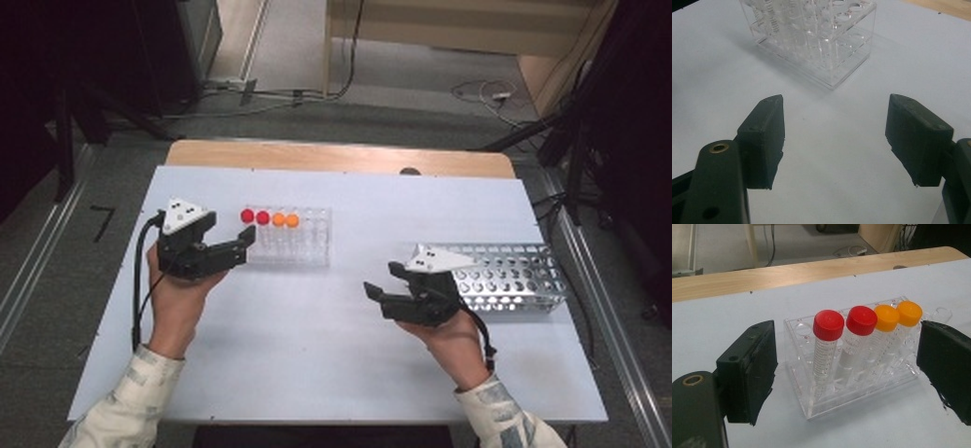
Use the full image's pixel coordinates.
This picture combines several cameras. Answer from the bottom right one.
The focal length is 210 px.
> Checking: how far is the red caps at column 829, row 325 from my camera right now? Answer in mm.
139 millimeters, roughly.
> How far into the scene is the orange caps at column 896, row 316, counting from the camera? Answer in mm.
163 millimeters from the camera.
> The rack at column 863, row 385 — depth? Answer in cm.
Somewhere near 23.5 centimeters.
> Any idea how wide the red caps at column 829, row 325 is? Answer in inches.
Best guess: 0.8 inches.
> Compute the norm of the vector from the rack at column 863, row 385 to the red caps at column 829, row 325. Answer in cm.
Around 12.1 centimeters.
